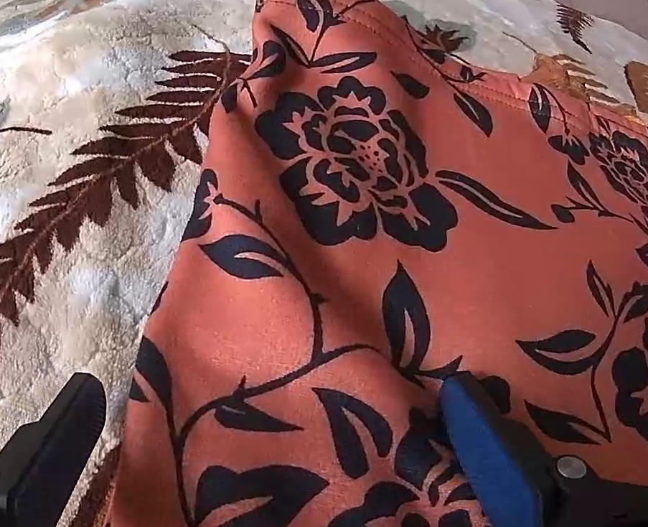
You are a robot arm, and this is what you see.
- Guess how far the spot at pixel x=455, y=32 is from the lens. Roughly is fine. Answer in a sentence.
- The spot at pixel x=455, y=32 appears at a camera distance of 30 centimetres.
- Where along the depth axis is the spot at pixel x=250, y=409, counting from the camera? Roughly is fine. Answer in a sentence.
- From the viewpoint of this photo, the spot at pixel x=250, y=409 is 10 centimetres away.
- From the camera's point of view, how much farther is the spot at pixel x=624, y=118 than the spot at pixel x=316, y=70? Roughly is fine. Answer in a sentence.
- The spot at pixel x=624, y=118 is farther from the camera than the spot at pixel x=316, y=70 by 6 centimetres.
